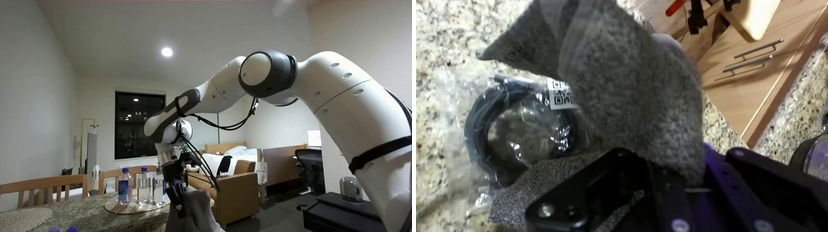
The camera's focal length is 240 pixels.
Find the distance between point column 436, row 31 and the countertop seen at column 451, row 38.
0.7 inches.

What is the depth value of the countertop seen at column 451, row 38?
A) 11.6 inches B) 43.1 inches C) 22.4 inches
A

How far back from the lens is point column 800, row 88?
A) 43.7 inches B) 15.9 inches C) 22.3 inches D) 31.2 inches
C

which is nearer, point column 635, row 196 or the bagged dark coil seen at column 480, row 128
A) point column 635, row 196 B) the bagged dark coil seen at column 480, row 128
A

